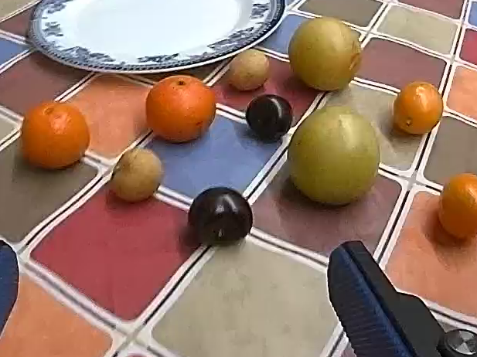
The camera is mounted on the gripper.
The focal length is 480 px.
**Question:** Which side of the small orange @ (55, 137), left or right from the camera's view, is nearer to the large green-yellow fruit @ (334, 148) for a hand to reach in?
A. right
B. left
**Answer:** A. right

**Question:** Turn this picture upside down. Is the small orange @ (55, 137) then on the right or left of the large green-yellow fruit @ (334, 148)?
A. left
B. right
**Answer:** B. right

